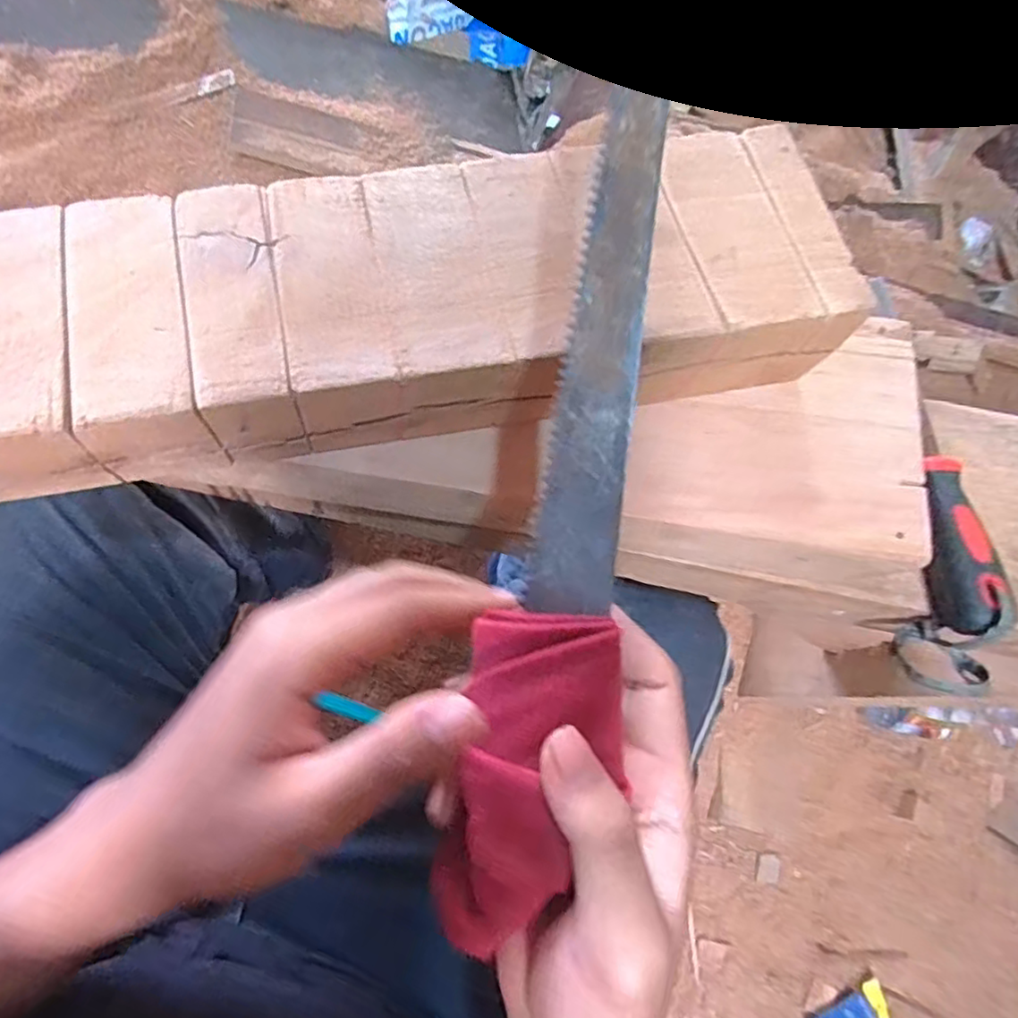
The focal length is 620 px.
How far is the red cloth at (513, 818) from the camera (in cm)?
19.7
